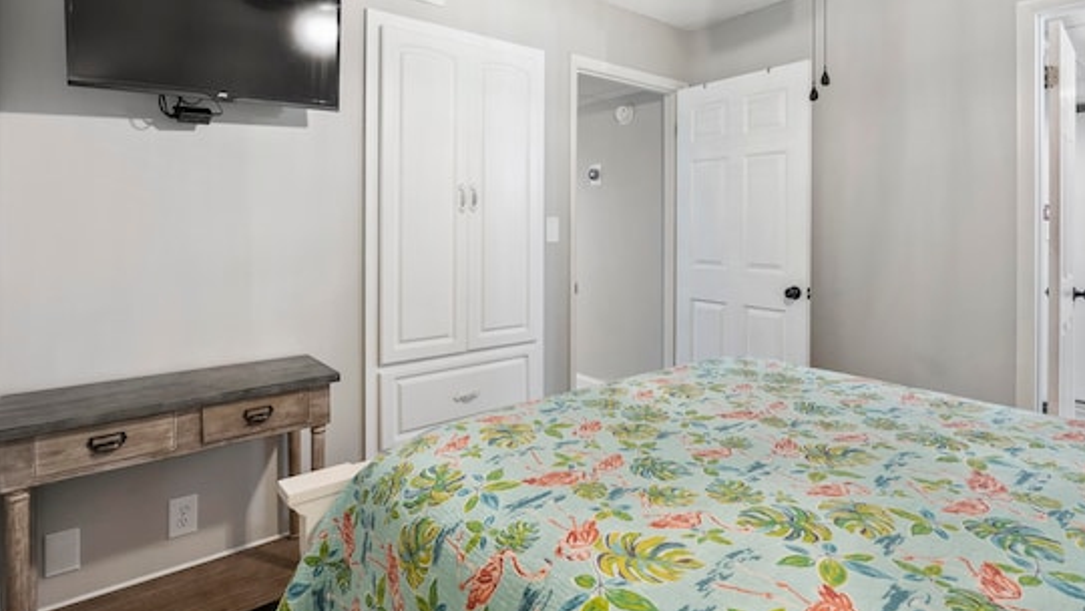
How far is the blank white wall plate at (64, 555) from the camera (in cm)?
185.6
